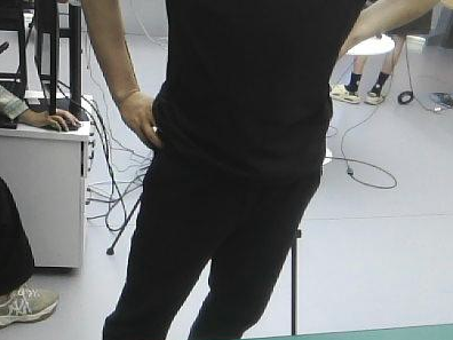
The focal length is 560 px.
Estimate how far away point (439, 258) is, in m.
2.593
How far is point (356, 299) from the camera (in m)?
2.263
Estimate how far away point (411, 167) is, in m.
3.441
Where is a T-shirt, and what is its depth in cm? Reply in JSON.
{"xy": [243, 103], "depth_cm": 103.3}
